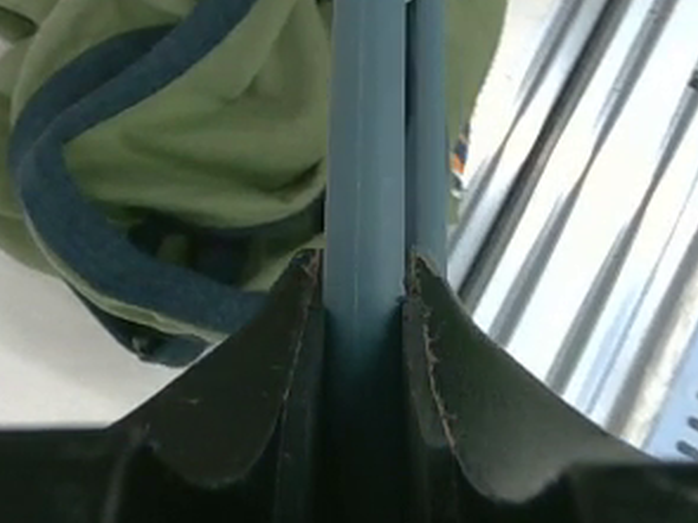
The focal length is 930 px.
<question>distance from camera to the spot at pixel <545, 398>, in cm? Number only.</question>
<answer>9.0</answer>
<question>Depth estimate for the spot at pixel <682, 427>, please. In cm, please. Number only.</question>
<answer>38.6</answer>
<question>quick q: the spot at pixel <278, 465> farther from cam than the spot at pixel <644, 311>?</question>
<answer>No.</answer>
<question>the depth at the spot at pixel <632, 254>, in cm? Number only.</question>
<answer>38.5</answer>
<question>Distance of the spot at pixel <431, 351> from camera < 5 cm?</question>
<answer>No.</answer>
<question>In this picture, how far from the camera is the spot at pixel <398, 211>, in cm? Number only.</question>
<answer>12.5</answer>
<question>Please estimate how far the spot at pixel <278, 465> lies from the spot at pixel <632, 254>. In cm, please. Number only.</question>
<answer>33.5</answer>
